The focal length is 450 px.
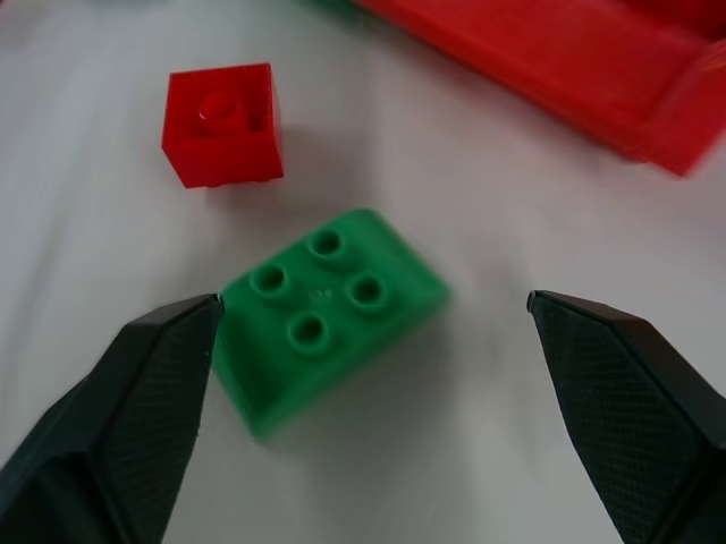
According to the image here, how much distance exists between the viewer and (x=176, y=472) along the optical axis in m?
0.074

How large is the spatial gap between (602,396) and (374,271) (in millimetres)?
55

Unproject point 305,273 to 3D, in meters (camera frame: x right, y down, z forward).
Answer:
(-0.013, 0.001, 0.112)

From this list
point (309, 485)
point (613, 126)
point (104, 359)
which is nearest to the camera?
point (104, 359)

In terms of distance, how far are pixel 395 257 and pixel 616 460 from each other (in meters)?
0.064

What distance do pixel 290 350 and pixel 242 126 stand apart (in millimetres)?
68

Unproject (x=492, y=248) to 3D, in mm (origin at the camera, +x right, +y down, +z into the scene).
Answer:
(40, -6, 132)

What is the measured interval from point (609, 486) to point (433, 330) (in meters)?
0.057

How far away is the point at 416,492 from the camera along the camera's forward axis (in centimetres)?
10.3

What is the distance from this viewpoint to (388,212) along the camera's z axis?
14.0cm

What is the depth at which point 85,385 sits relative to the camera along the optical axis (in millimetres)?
61

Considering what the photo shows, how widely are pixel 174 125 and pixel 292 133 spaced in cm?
4.1

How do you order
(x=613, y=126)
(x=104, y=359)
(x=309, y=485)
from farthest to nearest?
(x=613, y=126) → (x=309, y=485) → (x=104, y=359)

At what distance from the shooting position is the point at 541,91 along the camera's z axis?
0.131 m

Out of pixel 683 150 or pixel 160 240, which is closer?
pixel 683 150

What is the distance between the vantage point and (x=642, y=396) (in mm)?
65

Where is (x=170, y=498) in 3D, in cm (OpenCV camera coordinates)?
(-3.0, 3.7, 7.2)

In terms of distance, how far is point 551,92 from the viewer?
0.129m

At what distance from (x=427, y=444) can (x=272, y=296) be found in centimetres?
5.2

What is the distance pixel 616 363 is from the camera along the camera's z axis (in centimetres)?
7.1

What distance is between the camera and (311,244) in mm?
113

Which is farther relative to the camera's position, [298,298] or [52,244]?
[52,244]

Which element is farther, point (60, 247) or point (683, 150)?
point (60, 247)
